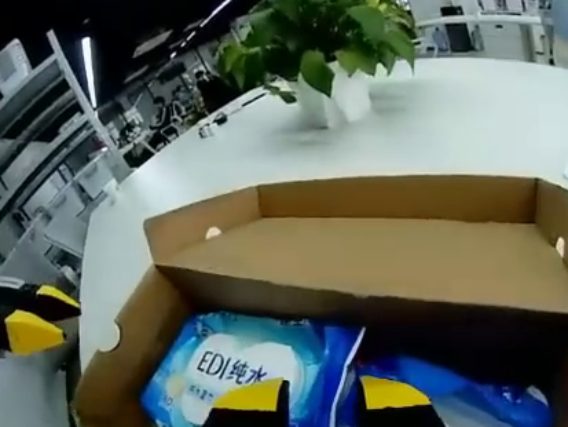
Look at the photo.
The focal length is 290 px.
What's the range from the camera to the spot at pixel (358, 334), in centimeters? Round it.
13 centimeters

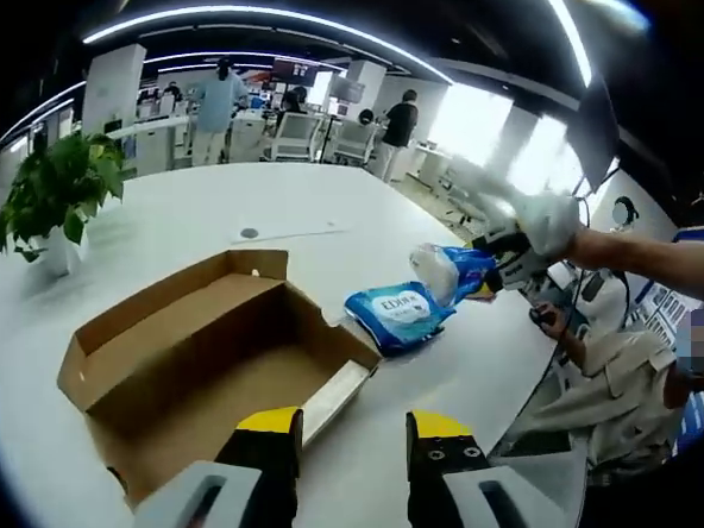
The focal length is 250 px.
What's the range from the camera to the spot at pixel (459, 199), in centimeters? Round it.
268 centimeters

